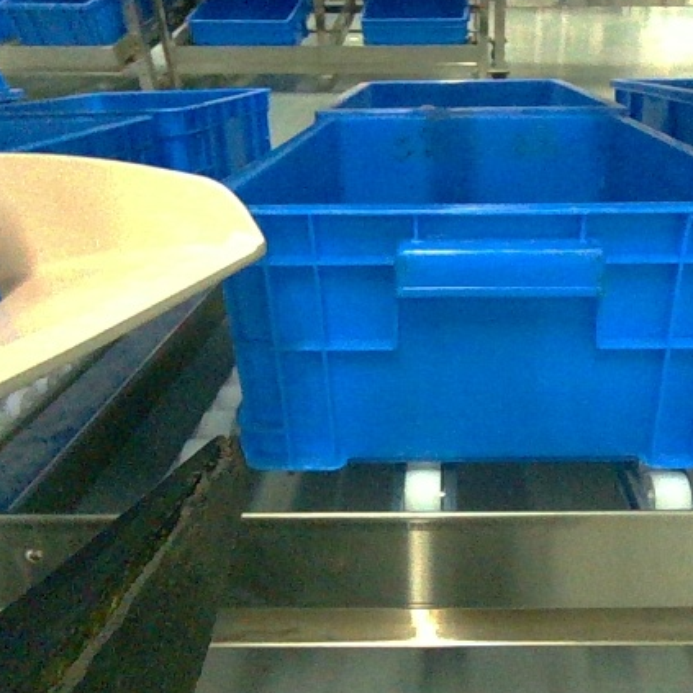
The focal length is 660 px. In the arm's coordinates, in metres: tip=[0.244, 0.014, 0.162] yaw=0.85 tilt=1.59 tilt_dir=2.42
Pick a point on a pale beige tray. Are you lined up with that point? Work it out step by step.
Pale beige tray: at (95, 244)
Where the gripper would land if lowered vertically: (493, 604)
Gap right in the image: about -0.176 m
Gap up in the image: about 0.208 m
Image right, in the arm's axes = (cos(yaw), sin(yaw)) = (cos(0.85), sin(0.85)) = (0.660, 0.751)
Image up, in the arm's axes = (-sin(yaw), cos(yaw)) = (-0.751, 0.660)
Move = gap right * image right + gap up * image up = -0.176 * (0.660, 0.751) + 0.208 * (-0.751, 0.660) = (-0.272, 0.005) m
Target = tip + move = (0.244, 0.014) + (-0.272, 0.005) = (-0.028, 0.019) m
Length of the move = sqrt((-0.272)^2 + 0.005^2) = 0.272 m
Lined up (within 0.02 m)? 0.272 >= 0.02, so no
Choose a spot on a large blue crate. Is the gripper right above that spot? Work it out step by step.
Large blue crate: at (474, 289)
Where the gripper would land if lowered vertically: (493, 604)
Gap right in the image: about 0.003 m
Gap up in the image: about 0.216 m
Image right, in the arm's axes = (cos(yaw), sin(yaw)) = (cos(0.85), sin(0.85)) = (0.660, 0.751)
Image up, in the arm's axes = (-sin(yaw), cos(yaw)) = (-0.751, 0.660)
Move = gap right * image right + gap up * image up = 0.003 * (0.660, 0.751) + 0.216 * (-0.751, 0.660) = (-0.160, 0.145) m
Target = tip + move = (0.244, 0.014) + (-0.160, 0.145) = (0.084, 0.159) m
Length of the move = sqrt((-0.160)^2 + 0.145^2) = 0.216 m
Lined up (within 0.02 m)? 0.216 >= 0.02, so no
